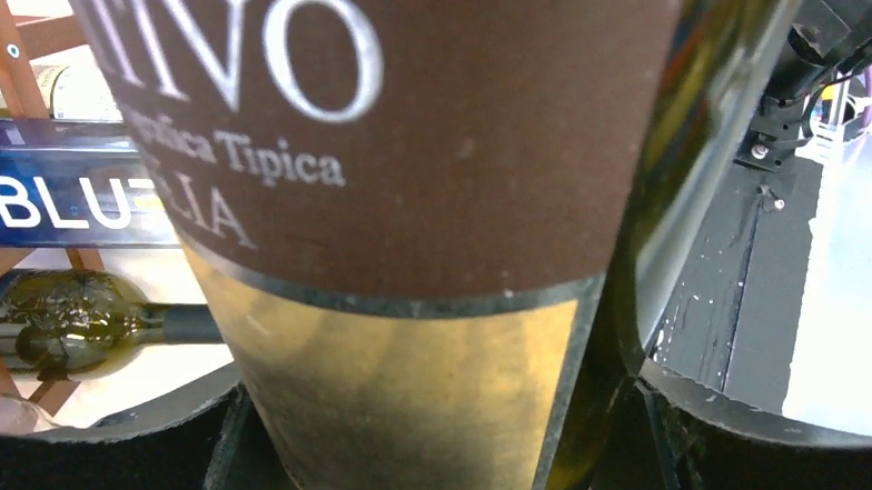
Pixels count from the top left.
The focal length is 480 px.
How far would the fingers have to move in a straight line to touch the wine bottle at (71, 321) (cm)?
28.0 centimeters.
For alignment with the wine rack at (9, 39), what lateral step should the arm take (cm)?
Left: 25.5 centimeters.
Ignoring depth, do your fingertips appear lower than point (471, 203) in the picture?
Yes.
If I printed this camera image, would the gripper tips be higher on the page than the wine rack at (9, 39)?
No.
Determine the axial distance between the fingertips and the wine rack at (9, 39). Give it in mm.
200 millimeters.
